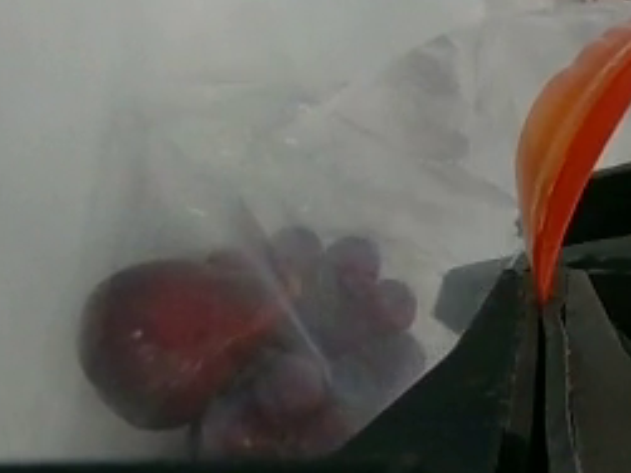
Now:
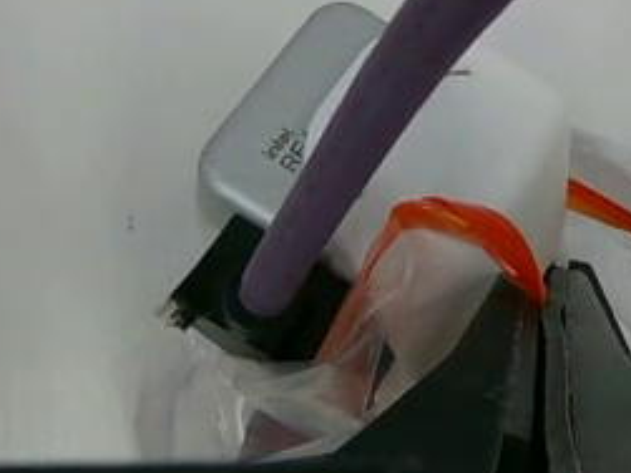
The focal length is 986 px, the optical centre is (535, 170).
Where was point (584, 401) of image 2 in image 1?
on the gripper
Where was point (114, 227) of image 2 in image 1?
out of view
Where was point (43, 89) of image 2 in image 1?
out of view
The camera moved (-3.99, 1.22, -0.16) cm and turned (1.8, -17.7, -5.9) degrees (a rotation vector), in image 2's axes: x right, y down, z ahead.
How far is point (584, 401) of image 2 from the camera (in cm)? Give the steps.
In image 1: it moves with the camera, so can't triangulate
Depth: about 9.4 cm
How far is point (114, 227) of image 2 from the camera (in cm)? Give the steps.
In image 1: out of view, so can't triangulate
Depth: about 31.1 cm
